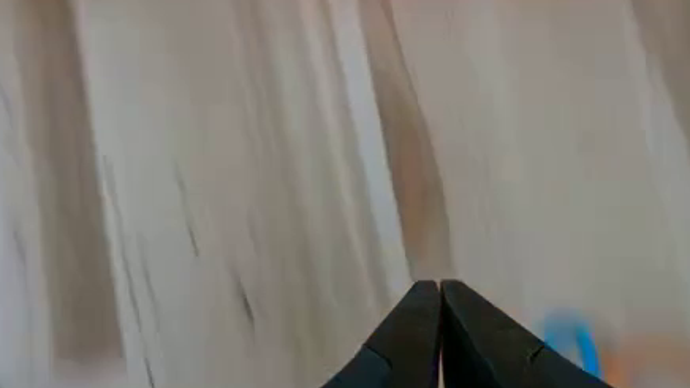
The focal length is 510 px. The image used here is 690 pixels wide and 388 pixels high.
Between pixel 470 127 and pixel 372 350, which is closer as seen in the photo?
pixel 372 350

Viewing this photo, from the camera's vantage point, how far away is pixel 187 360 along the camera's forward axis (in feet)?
0.508

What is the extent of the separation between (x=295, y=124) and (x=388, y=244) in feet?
0.157

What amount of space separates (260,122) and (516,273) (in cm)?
9.4

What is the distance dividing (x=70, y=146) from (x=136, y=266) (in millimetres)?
42

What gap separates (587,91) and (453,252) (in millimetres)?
72

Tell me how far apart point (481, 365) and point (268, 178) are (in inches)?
4.20

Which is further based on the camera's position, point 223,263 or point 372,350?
point 223,263

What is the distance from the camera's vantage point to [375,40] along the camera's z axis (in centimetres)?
16.9

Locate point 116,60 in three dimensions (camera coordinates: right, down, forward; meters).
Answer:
(-0.070, -0.041, 0.168)

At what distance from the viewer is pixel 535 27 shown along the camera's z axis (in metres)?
0.170

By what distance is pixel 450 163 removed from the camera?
0.536 feet

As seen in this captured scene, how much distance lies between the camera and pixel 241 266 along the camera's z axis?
15.9cm

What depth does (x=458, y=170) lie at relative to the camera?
16.3 cm

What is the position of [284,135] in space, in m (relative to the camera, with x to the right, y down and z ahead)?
(-0.019, -0.018, 0.165)

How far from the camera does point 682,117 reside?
6.52 inches

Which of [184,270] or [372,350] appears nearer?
[372,350]

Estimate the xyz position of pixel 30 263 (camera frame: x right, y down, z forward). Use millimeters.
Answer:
(-92, 21, 159)

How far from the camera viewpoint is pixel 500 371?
0.064 m

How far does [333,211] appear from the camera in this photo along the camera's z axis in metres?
0.161

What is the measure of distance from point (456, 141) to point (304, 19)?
0.063 metres
